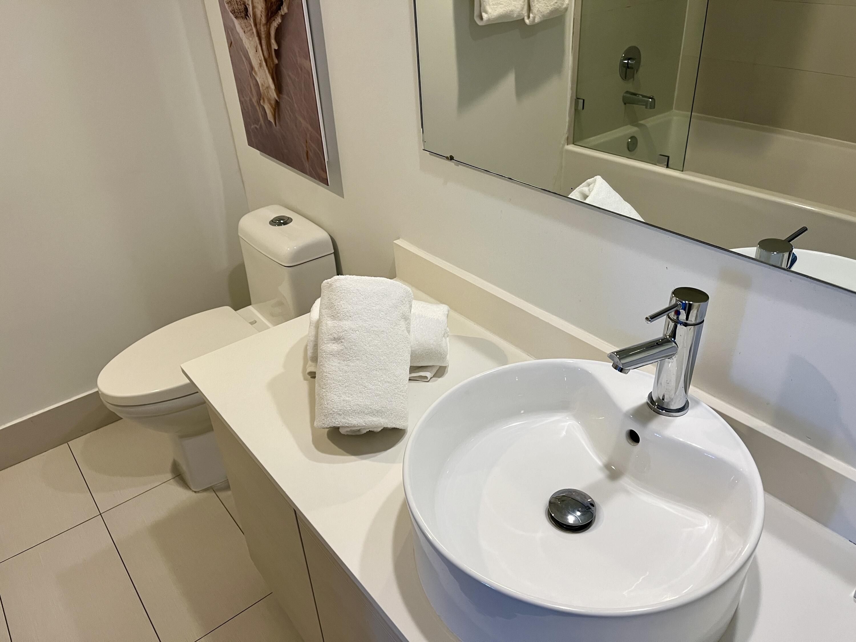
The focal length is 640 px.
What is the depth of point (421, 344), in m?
1.263
